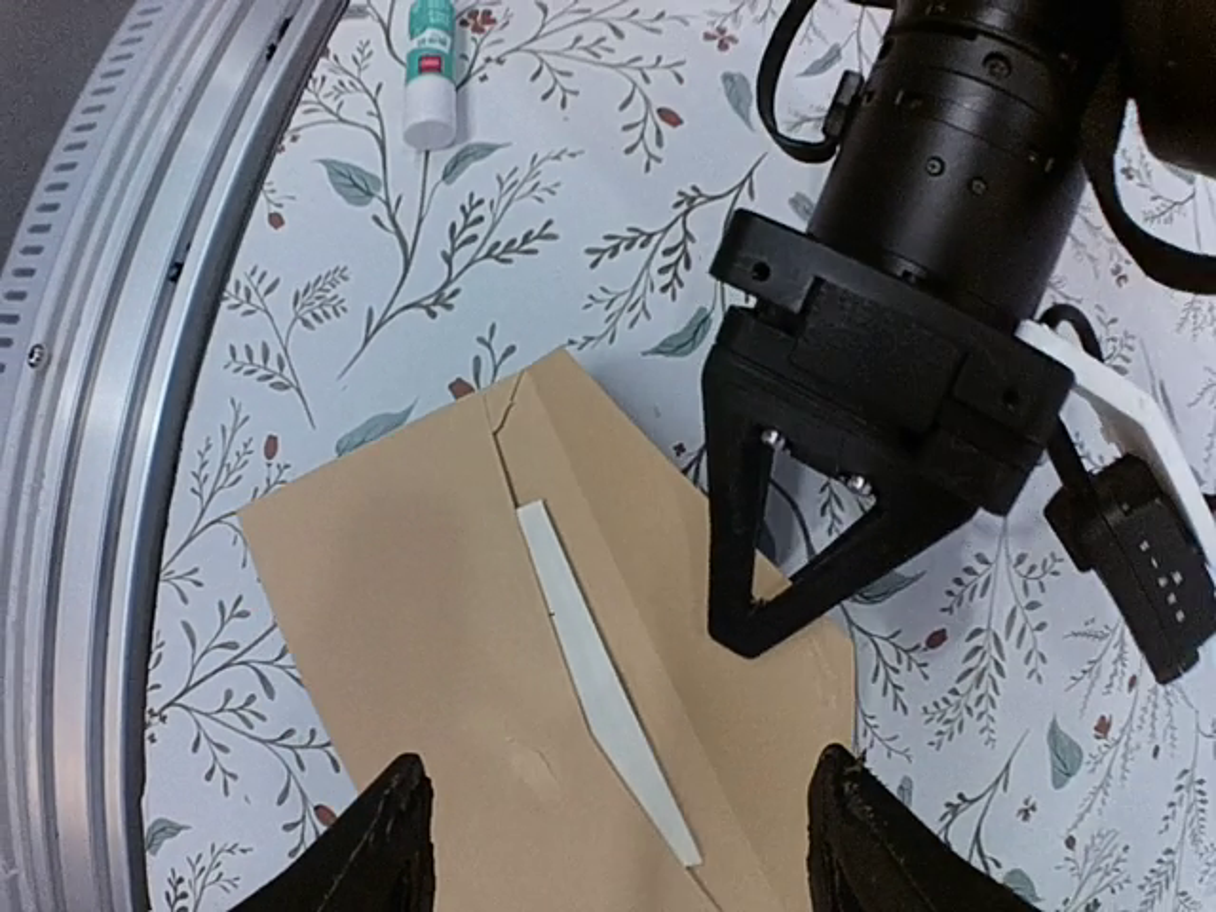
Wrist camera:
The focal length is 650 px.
> narrower than 3 centimetres, the letter at (599,694)? Yes or no?
Yes.
> Can you tell me whether the floral table at (570,209) or the letter at (599,694) is closer to the camera?
letter
> Please report the distance between the lens and the envelope at (409,627). Measure in cm. A rough figure will do.
19
